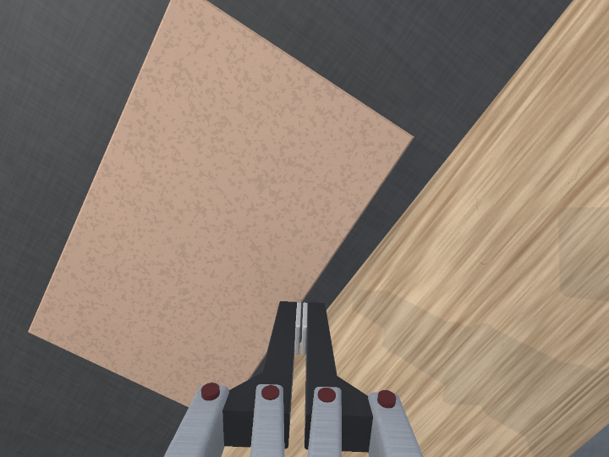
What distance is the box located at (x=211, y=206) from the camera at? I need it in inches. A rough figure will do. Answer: The box located at (x=211, y=206) lies at roughly 5 inches from the camera.
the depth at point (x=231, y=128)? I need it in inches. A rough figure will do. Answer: Point (x=231, y=128) has a depth from the camera of 5 inches.
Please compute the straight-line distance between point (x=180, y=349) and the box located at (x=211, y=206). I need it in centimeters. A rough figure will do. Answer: The box located at (x=211, y=206) lies at a distance from point (x=180, y=349) of about 7 centimeters.
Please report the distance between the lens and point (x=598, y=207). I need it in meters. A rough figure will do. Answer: In this image, the depth of point (x=598, y=207) is roughly 0.18 meters.
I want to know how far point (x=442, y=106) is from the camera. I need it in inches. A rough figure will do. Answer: The camera is separated from point (x=442, y=106) by 6 inches.
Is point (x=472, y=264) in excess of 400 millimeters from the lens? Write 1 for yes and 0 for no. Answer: 0
